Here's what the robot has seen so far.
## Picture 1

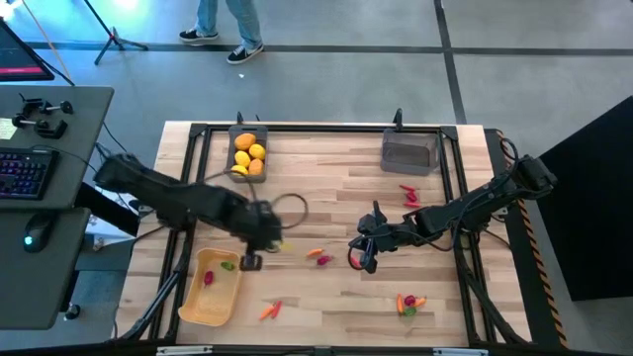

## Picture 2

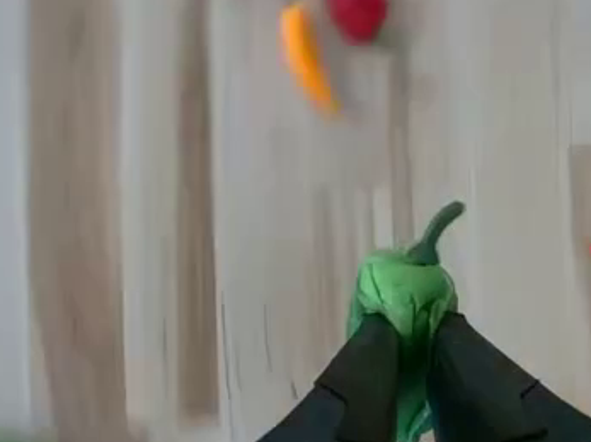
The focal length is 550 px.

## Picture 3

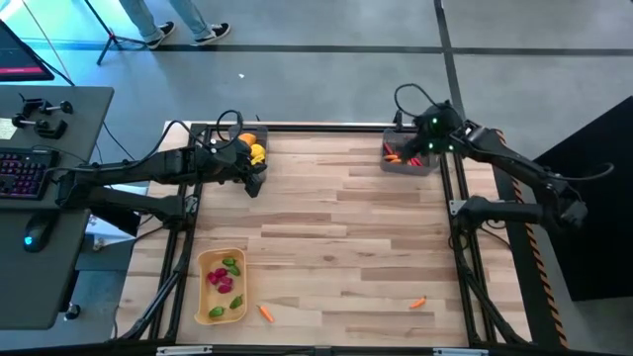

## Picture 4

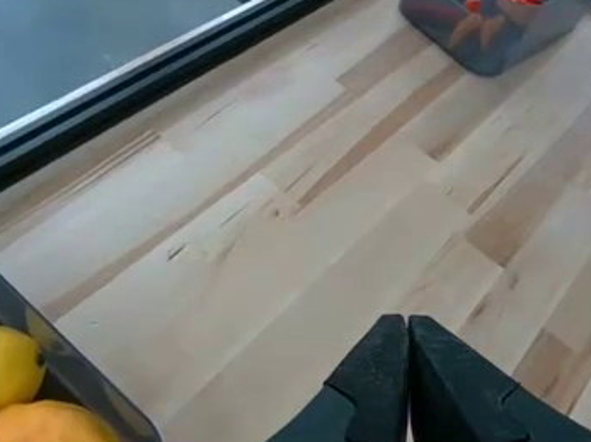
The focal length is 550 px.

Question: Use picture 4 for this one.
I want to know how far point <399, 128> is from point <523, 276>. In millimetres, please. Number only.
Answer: 155

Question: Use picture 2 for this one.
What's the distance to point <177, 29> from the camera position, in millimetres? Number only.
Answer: 282

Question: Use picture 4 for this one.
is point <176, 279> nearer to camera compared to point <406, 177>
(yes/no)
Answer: yes

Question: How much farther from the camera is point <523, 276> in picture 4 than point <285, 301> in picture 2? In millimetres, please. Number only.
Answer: 109

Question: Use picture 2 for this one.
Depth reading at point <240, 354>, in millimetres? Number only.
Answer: 271

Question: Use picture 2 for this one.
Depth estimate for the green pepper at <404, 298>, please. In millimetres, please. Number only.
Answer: 100

